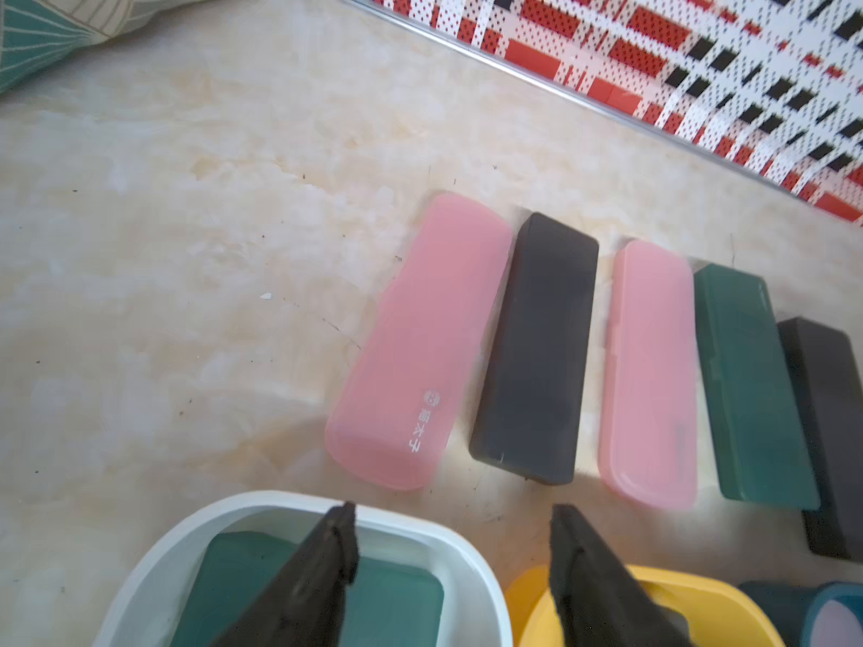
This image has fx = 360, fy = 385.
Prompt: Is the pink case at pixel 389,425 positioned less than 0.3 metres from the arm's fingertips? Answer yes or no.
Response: Yes

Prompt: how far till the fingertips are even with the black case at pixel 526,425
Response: 0.122 metres

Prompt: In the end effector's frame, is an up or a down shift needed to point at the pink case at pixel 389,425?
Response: Down

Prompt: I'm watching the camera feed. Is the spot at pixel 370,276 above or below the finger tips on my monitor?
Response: Above

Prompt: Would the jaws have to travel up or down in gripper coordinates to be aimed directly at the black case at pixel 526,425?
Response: Down

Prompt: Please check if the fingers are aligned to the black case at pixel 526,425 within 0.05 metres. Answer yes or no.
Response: No

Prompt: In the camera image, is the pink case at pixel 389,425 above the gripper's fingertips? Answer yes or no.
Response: Yes

